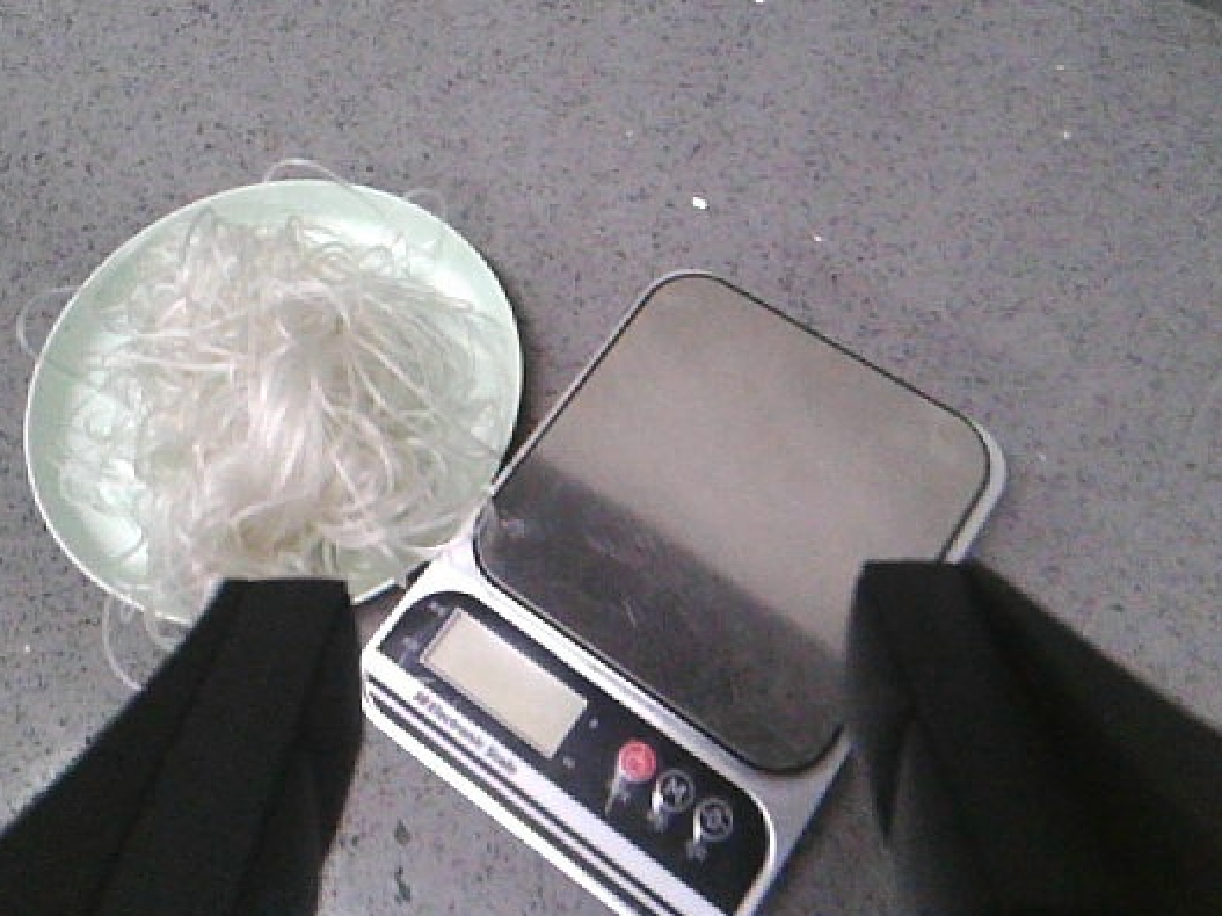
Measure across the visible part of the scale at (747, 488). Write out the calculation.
True size ≈ 19.6 cm
Edges: (526, 843), (817, 336)
Apparent size = √((817 - 526)² + (843 - 336)²) = 585 px
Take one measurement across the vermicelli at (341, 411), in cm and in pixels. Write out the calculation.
True size ≈ 15.4 cm
Edges: (89, 411), (492, 411)
Apparent size = 492 - 89 = 403 px
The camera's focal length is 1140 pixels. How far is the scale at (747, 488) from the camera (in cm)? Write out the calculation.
Distance from the camera = focal length × true size / apparent size = 1140 × 19.6 / 585 = 38.2 cm
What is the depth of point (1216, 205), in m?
0.476
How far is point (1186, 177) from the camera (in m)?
0.482
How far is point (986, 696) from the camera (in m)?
0.088
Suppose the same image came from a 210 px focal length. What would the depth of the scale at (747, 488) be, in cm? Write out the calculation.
Distance from the camera = focal length × true size / apparent size = 210 × 19.6 / 585 = 7.0 cm
